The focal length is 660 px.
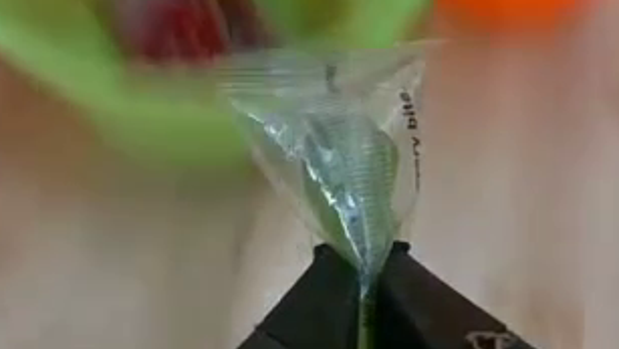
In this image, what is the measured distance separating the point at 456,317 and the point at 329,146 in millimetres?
39

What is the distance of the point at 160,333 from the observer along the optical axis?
25.1 cm

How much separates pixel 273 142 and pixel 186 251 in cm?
16.2

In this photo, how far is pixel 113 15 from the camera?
0.278 metres

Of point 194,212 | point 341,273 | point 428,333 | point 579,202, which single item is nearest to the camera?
point 428,333

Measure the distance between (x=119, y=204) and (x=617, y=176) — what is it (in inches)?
8.59

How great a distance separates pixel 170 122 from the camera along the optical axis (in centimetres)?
16.4

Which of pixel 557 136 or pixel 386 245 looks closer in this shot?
pixel 386 245

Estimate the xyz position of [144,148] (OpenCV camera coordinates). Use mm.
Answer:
(-65, -10, 258)

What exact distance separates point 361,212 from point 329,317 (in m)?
0.028

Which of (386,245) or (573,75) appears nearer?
(386,245)

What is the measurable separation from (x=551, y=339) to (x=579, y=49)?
14.0cm

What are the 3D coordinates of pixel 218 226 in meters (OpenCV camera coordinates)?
(-0.037, 0.021, 0.267)

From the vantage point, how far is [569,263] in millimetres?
279

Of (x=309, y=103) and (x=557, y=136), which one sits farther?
(x=557, y=136)

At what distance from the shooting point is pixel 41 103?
27.5cm

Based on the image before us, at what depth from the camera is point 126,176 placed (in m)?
0.269

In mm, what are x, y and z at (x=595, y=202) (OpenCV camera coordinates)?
(126, 12, 289)

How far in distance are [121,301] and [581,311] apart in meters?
0.187

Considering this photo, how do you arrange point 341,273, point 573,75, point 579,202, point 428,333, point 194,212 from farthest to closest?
point 573,75, point 579,202, point 194,212, point 341,273, point 428,333

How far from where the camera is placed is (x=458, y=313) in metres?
0.081

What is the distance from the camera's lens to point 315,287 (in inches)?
3.48

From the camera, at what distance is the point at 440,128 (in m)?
0.292
